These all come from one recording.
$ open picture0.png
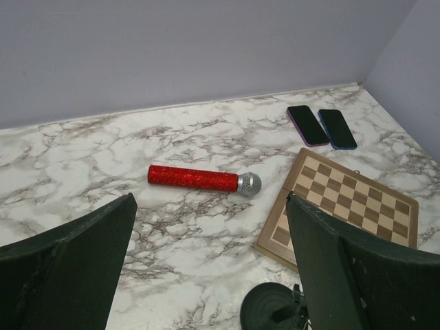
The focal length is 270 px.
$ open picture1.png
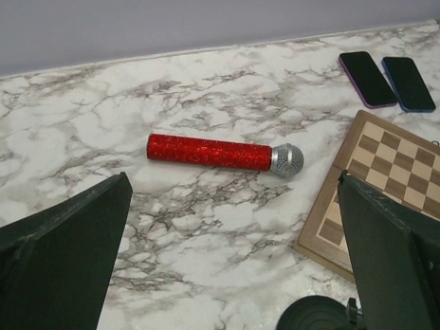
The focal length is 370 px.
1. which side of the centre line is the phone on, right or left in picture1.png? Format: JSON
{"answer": "right"}
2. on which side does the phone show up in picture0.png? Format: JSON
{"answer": "right"}
